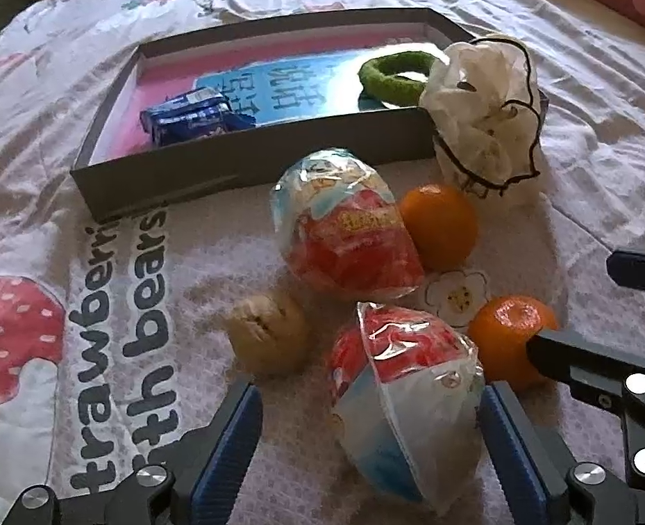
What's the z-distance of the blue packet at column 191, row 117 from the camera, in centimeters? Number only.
24.9
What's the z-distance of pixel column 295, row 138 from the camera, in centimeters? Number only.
23.1
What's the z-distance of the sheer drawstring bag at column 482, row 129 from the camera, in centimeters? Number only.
18.7
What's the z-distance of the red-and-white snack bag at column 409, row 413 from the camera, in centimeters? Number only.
11.0
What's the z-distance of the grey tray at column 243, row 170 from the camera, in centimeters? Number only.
24.0
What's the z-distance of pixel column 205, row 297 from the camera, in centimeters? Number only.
19.3
